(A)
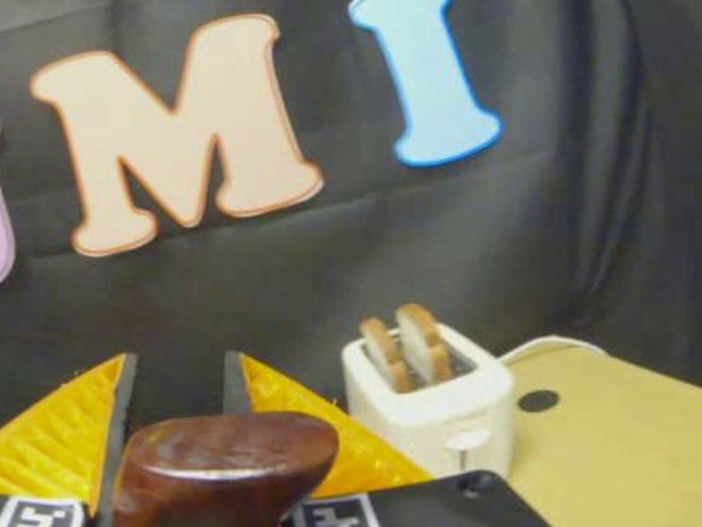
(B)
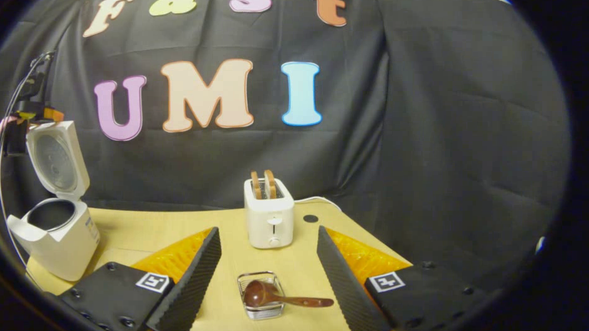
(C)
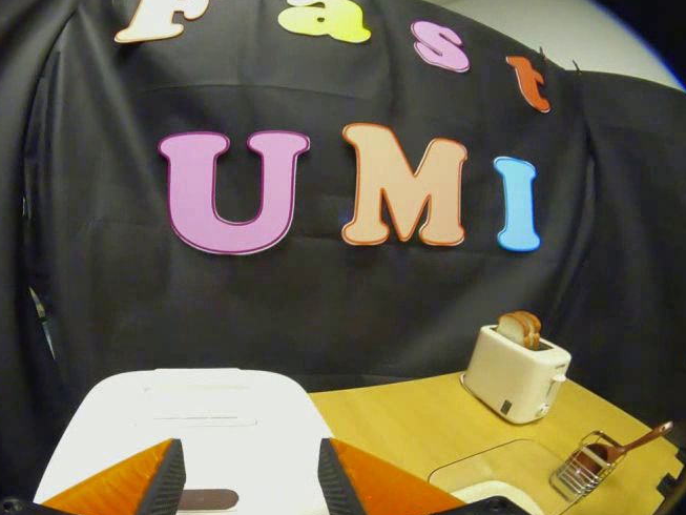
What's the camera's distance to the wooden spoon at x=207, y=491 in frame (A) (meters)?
0.063 m
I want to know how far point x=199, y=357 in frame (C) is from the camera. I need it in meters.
0.702 m
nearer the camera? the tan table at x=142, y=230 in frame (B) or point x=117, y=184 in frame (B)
the tan table at x=142, y=230 in frame (B)
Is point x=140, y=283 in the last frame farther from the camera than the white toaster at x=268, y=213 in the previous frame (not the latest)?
yes
